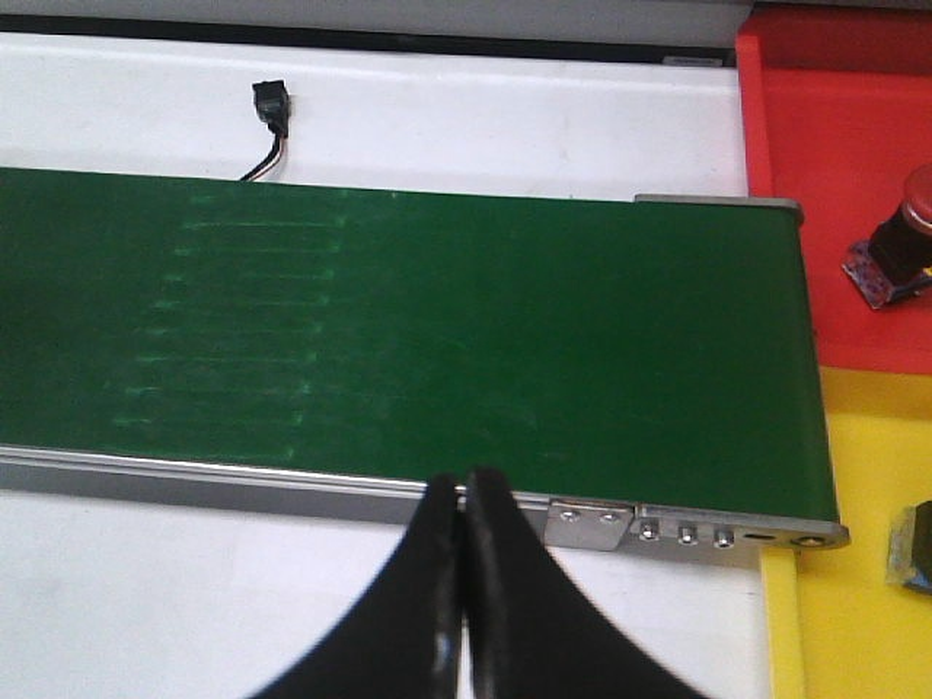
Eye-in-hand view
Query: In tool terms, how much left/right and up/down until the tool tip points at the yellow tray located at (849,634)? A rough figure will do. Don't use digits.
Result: Right: seventeen centimetres / down: sixteen centimetres.
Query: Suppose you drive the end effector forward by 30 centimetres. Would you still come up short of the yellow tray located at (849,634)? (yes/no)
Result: No.
